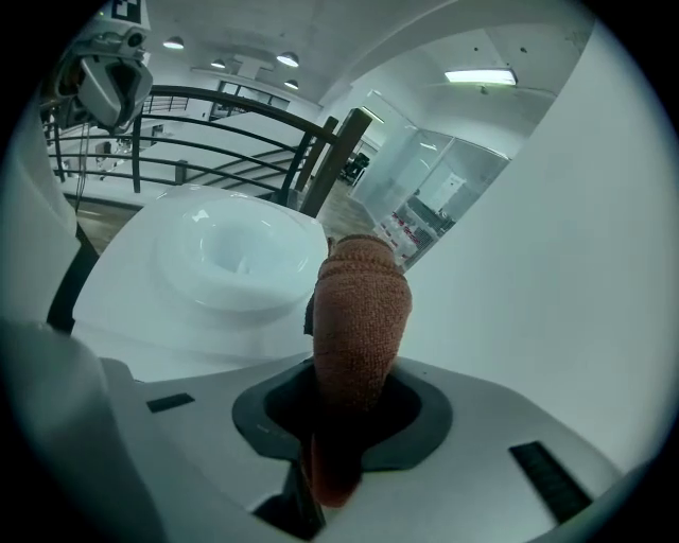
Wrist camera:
What's the z-distance of the surface at (315, 199) from the camera? Round it. Don't use digits. Answer: one hundred thirty-three centimetres
What is the depth value of the surface at (301, 226)? Round it. Don't use digits. Answer: twenty-six centimetres
From where the camera sits, does the surface at (399, 167) lie nearer than the surface at (303, 177)? Return a boolean. Answer: false
Determine whether the surface at (387, 360) is positioned at a distance of less than 10 centimetres from the camera. Return a boolean. Answer: true
What's the camera's distance to the surface at (379, 204)? Round it. Don't use digits. Answer: three hundred fifty centimetres
Measure the straight-line distance from the surface at (303, 177) to the surface at (387, 360). Round it. Don't use digits. Answer: two hundred eighty-one centimetres
